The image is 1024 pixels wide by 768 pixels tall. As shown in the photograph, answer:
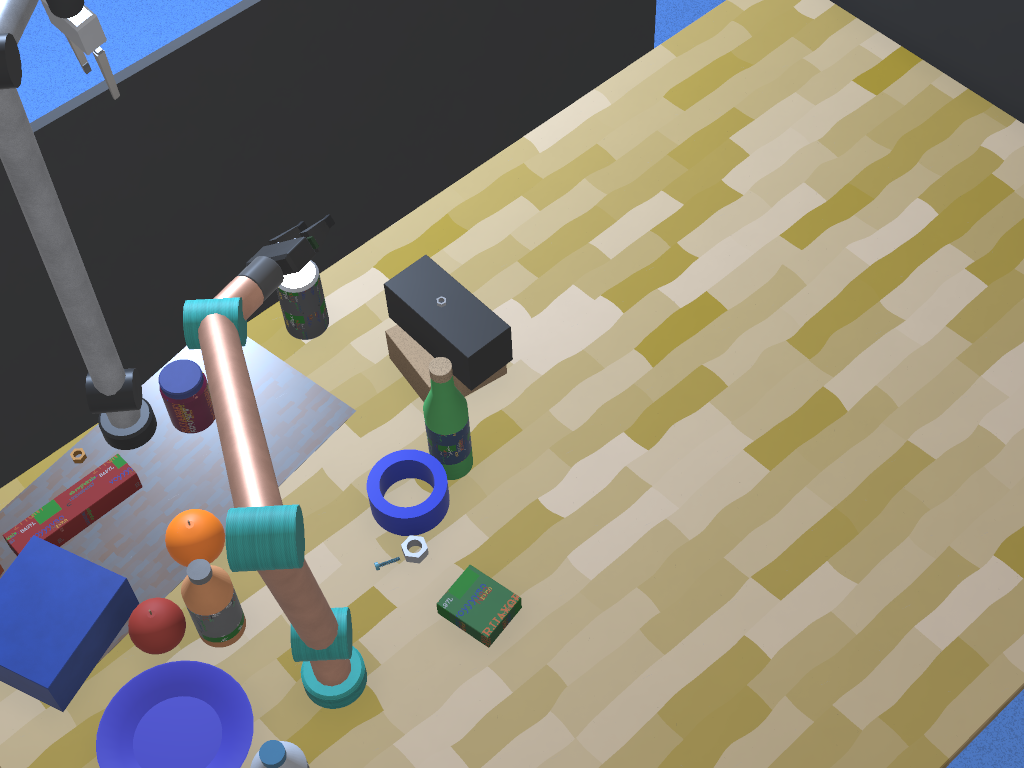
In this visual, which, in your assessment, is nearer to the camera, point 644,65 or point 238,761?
point 238,761

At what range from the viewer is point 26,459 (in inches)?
105.05

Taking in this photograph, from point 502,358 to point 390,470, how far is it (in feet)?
0.732

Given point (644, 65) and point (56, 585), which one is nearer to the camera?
point (56, 585)

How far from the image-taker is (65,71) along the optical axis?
367.3cm

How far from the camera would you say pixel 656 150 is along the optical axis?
8.255 feet

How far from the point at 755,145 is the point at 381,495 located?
2.934 feet

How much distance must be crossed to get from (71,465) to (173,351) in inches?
23.30

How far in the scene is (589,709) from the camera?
1.958m

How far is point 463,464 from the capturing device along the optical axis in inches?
84.32

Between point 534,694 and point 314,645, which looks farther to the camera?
point 534,694

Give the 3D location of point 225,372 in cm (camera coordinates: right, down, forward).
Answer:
(-32.8, -1.3, 176.4)

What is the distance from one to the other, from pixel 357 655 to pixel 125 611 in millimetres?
323

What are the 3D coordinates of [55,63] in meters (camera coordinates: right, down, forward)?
(-1.094, -0.768, 3.691)

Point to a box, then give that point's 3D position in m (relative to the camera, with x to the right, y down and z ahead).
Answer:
(77, 505), at (-0.597, 0.167, 2.116)

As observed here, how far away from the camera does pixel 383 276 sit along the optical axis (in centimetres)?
238.2

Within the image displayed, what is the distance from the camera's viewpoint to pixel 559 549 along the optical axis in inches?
82.41

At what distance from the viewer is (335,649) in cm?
185.6
